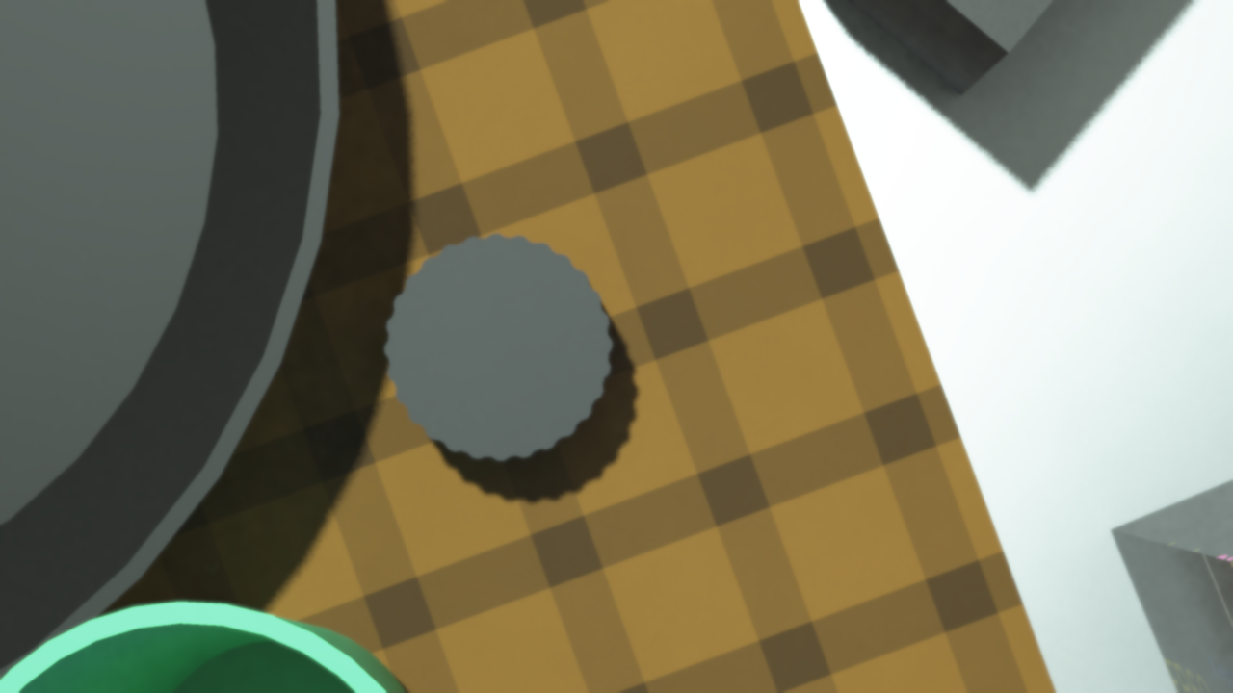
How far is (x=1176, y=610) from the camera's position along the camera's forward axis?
39.8 centimetres

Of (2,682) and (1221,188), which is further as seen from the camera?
(1221,188)

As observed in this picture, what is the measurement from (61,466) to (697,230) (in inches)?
4.83

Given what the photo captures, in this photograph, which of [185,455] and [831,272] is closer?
[185,455]

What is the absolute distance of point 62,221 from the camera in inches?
16.77

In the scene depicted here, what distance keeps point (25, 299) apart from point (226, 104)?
0.167 feet

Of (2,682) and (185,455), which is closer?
(2,682)

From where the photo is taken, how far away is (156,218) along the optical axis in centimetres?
42.6

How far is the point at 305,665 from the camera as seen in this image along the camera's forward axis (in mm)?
424

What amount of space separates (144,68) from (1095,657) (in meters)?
0.203

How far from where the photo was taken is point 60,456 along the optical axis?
425 millimetres

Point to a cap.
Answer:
(498, 346)

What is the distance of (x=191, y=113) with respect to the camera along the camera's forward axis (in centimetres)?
42.6

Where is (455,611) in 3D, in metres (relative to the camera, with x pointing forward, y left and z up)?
(0.428, 0.029, -0.048)

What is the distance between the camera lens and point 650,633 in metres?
0.428

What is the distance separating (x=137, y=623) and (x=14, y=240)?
0.114 meters

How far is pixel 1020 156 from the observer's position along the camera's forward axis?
1.412 feet

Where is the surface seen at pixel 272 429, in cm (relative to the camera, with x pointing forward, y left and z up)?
(42.9, 6.3, -1.5)
